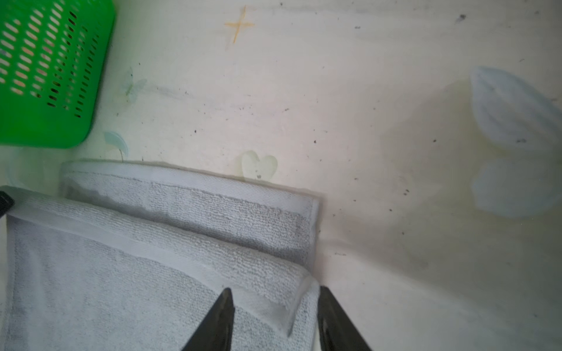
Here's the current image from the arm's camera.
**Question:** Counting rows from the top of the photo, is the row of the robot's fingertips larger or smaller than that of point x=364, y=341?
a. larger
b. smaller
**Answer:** b

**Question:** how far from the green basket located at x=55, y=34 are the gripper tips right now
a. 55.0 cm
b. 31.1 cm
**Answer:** b

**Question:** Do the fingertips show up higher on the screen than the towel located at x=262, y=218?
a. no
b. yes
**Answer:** a

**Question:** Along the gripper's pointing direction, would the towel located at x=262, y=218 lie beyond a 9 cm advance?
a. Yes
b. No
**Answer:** b

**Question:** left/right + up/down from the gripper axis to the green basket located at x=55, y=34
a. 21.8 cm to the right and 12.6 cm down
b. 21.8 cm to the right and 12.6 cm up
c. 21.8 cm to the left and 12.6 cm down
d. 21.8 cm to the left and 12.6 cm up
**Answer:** d

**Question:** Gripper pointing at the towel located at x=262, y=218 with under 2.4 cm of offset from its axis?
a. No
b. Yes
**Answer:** b

